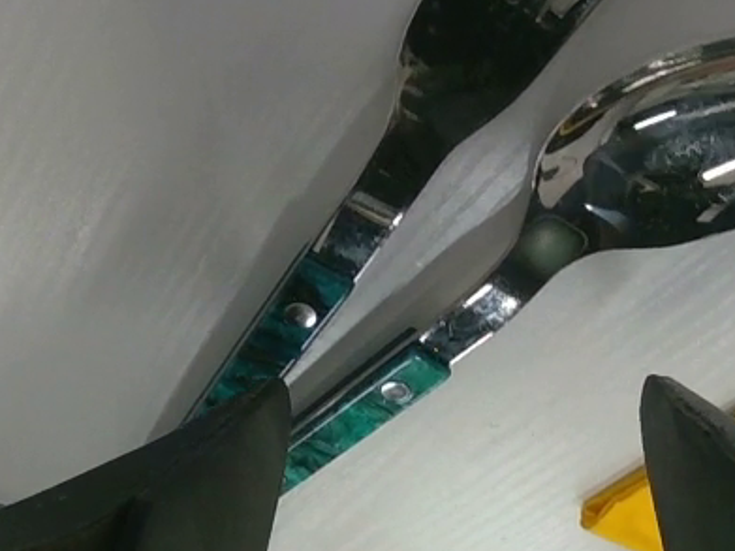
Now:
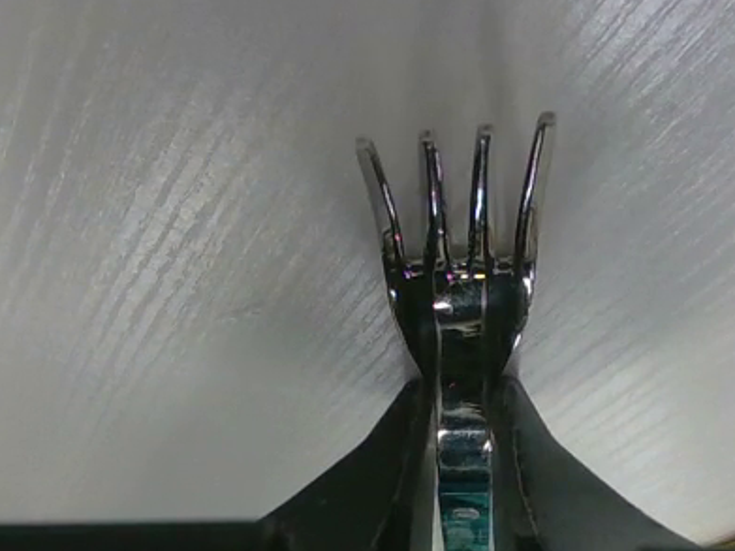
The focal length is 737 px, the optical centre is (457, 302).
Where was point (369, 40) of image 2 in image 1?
out of view
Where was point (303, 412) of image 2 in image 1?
[267, 159]
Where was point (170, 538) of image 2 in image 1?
on the gripper
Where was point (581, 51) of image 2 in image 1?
out of view
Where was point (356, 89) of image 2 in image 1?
out of view
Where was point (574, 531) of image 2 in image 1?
on the gripper
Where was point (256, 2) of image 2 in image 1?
out of view
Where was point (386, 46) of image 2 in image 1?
out of view
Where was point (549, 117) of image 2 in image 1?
out of view
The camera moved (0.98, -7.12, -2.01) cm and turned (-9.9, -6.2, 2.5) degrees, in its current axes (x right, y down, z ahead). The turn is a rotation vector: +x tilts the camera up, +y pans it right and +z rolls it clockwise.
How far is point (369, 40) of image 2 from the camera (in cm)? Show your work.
Same point in image 1: out of view, so can't triangulate
Estimated depth ≈ 8.7 cm
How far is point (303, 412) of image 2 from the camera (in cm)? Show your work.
Same point in image 1: (267, 159)
Lens distortion: small
Without the rotation = (267, 159) rotated by (9.9, 6.2, -2.5) degrees = (334, 33)
Shift in y = 33 - 412 = -379 px
Pixels from centre = 33 - 302 = -269 px
Depth = (focal length * move down - pixels from centre * move ahead) / shift = (737 * (-7.12) - (-269) * (-2.01)) / (-379) = (-5247.44 - 540.69) / (-379) = -5788.13 / (-379) = 15.3 cm
